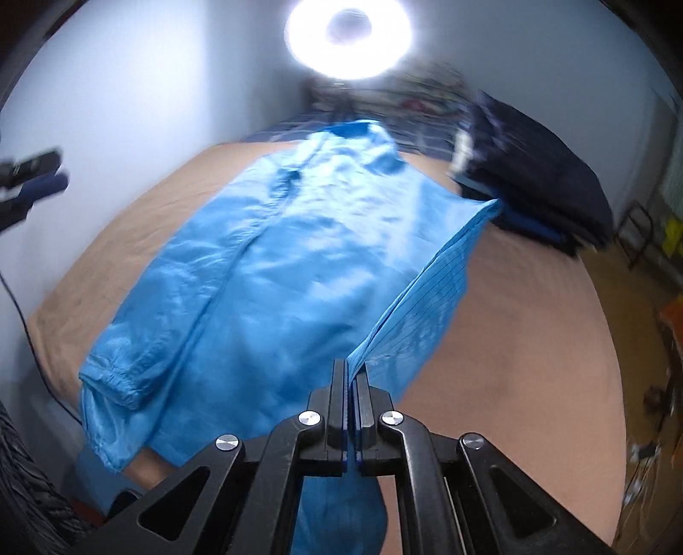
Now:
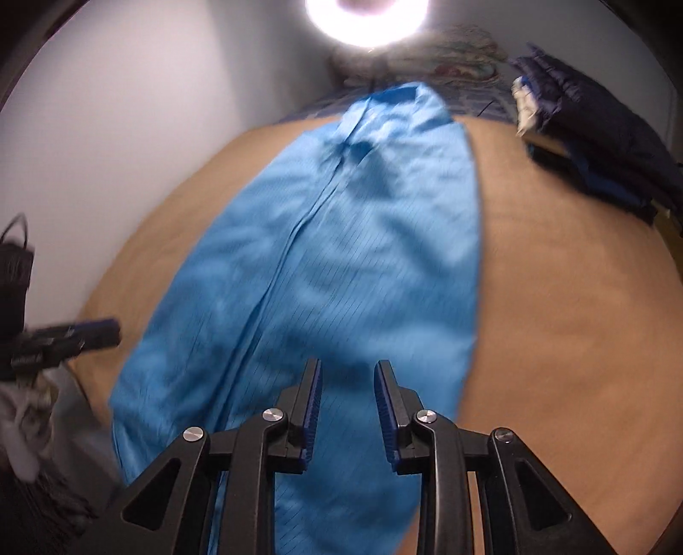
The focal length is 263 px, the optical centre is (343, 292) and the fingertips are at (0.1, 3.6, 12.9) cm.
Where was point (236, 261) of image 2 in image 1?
[193, 267]
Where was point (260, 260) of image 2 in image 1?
[213, 267]
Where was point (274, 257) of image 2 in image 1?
[225, 266]
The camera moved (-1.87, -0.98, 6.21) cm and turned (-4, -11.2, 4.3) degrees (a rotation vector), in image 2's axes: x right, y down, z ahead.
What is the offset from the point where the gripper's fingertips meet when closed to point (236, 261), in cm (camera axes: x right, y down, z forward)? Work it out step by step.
In image 1: (193, 267)
Lens distortion: too large to triangulate
Depth by eye ≈ 24.9 cm
Right of the camera ≈ -10.8 cm
Down from the camera ≈ -3.1 cm
Offset = (right, down, depth) − fingertips = (-10.8, -3.1, 24.9) − (0.1, 3.6, 12.9) = (-10.9, -6.7, 12.0) cm
If I closed now, would that point be between the fingertips? no
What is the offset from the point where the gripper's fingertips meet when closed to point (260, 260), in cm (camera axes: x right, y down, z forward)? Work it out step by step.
In image 1: (213, 267)
Lens distortion: small
With the camera's turn undone = (213, 267) rotated by (4, 11.2, -4.3) degrees = (269, 258)
Disparity in x = 269 − 260 = 9 px, too small to triangulate
Depth by eye ≈ 24.2 cm
Right of the camera ≈ -8.0 cm
Down from the camera ≈ -3.1 cm
Offset = (right, down, depth) − fingertips = (-8.0, -3.1, 24.2) − (0.1, 3.6, 12.9) = (-8.1, -6.7, 11.3) cm
If I closed now, would that point be between the fingertips? no
